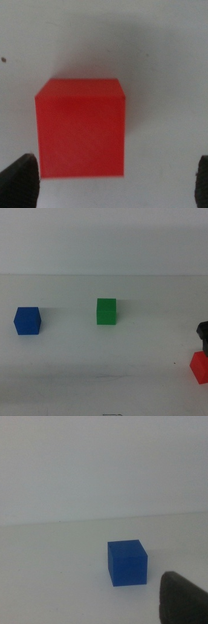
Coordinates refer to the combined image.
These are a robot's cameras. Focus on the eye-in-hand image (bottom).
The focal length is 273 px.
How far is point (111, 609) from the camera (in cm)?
37.8
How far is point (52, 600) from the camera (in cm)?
40.6
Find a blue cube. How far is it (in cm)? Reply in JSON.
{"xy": [127, 563], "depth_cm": 40.5}
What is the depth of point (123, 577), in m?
0.415
